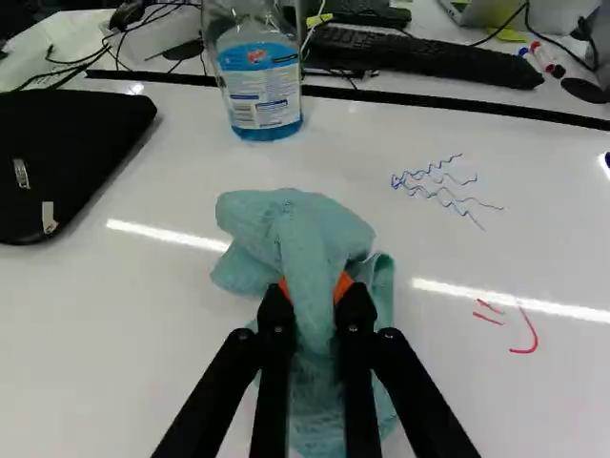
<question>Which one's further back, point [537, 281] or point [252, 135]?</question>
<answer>Point [252, 135]</answer>
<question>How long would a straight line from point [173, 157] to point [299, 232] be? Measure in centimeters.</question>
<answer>Around 30.8cm</answer>
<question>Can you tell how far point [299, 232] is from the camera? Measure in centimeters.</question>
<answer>Around 13.0cm</answer>
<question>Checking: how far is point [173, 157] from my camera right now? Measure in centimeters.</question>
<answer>Around 33.6cm</answer>
